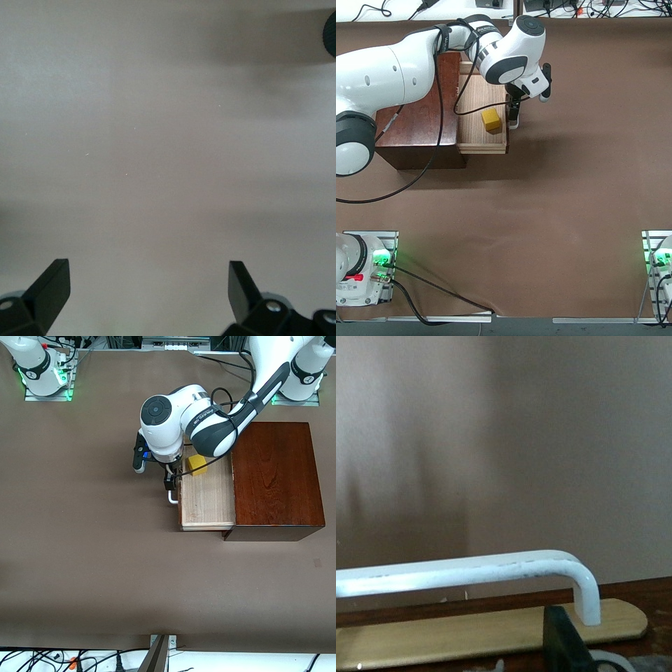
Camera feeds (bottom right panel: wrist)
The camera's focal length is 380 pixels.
> How far to the left or right of where the gripper is pointing is the handle at column 394, row 576 in mm?
left: 14
